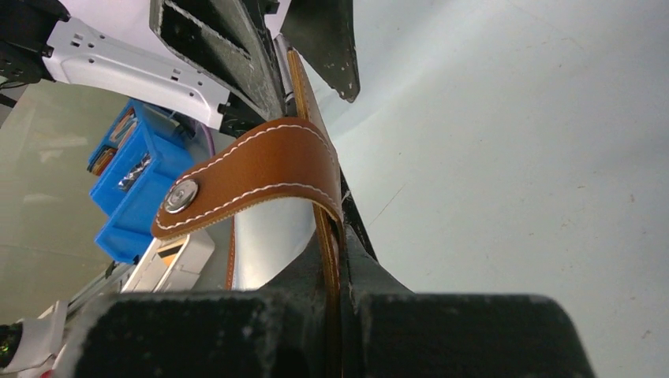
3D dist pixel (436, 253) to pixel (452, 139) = 14 centimeters
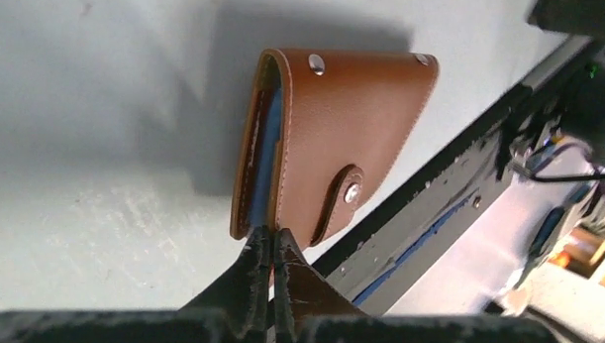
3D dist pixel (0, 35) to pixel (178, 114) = 5 centimeters
